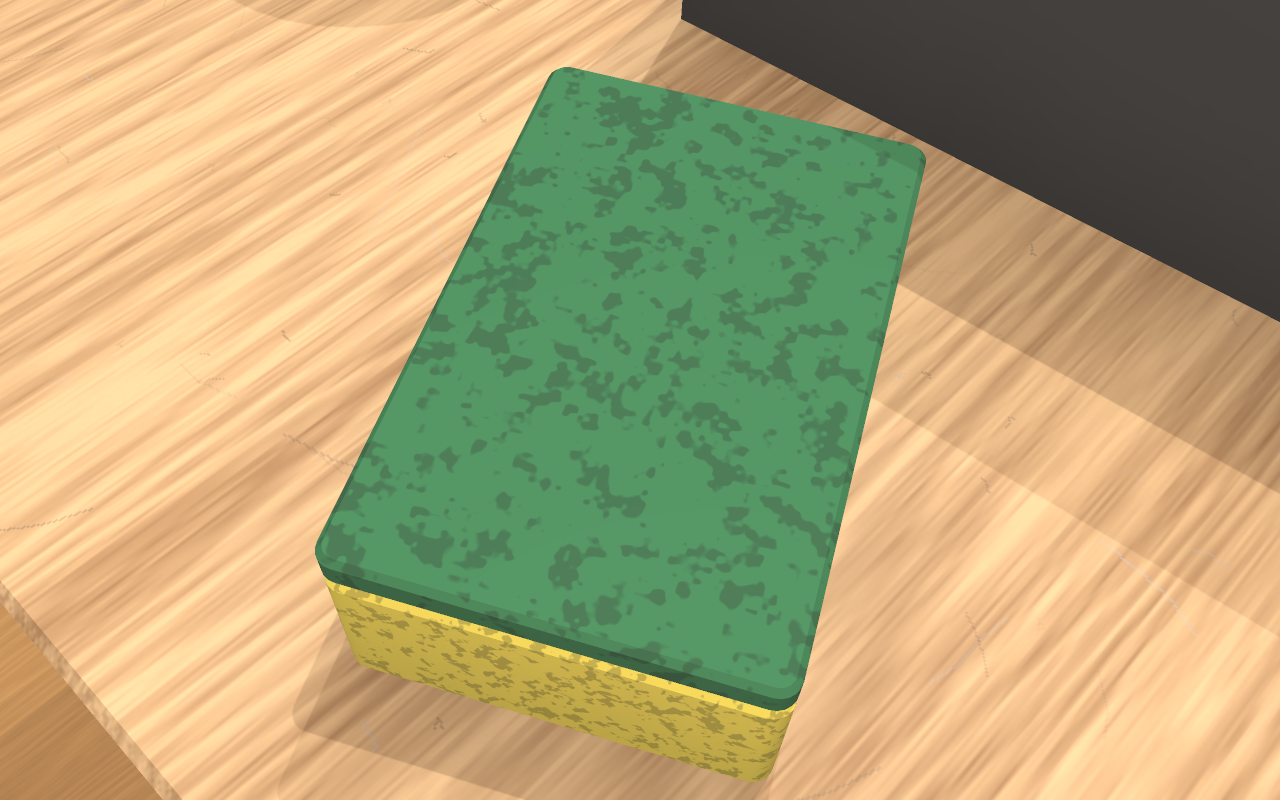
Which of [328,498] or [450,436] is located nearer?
[450,436]

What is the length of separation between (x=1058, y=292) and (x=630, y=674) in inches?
4.81

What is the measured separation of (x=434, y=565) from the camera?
163 millimetres

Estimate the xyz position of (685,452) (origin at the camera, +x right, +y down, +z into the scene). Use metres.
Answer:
(0.006, 0.007, 0.174)

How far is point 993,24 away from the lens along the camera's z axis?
0.757 feet

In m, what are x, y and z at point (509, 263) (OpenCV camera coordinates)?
(-0.020, -0.021, 0.192)

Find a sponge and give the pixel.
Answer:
(633,423)

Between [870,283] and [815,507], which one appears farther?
[870,283]

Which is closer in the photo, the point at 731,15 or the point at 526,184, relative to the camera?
the point at 526,184

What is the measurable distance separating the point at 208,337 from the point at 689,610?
112 mm

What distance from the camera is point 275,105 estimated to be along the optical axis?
0.852 feet

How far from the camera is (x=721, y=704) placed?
0.533ft

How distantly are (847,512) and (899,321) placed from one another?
0.139 ft

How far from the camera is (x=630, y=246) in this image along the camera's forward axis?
0.640ft

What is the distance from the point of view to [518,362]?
18.2 centimetres

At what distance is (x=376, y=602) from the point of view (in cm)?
16.9

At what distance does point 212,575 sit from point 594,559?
7.1 cm

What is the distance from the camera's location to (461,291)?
189 millimetres
